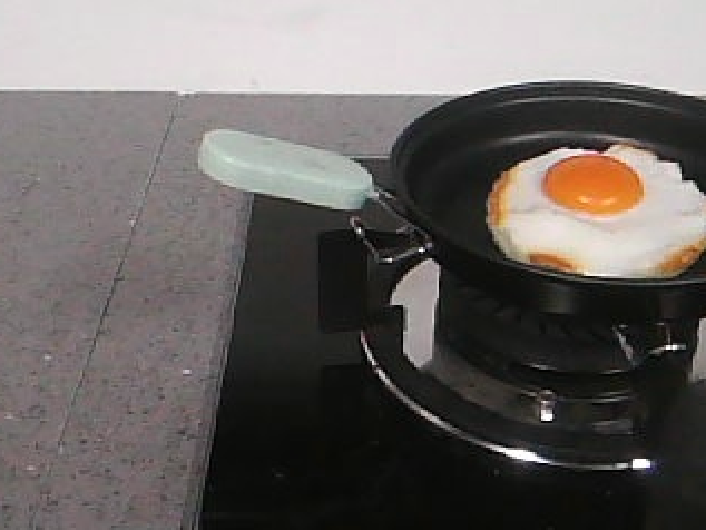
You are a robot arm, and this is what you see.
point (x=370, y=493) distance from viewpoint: 40.5 cm
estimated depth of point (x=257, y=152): 38.6 cm
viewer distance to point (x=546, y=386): 43.2 cm
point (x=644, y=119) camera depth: 49.7 cm
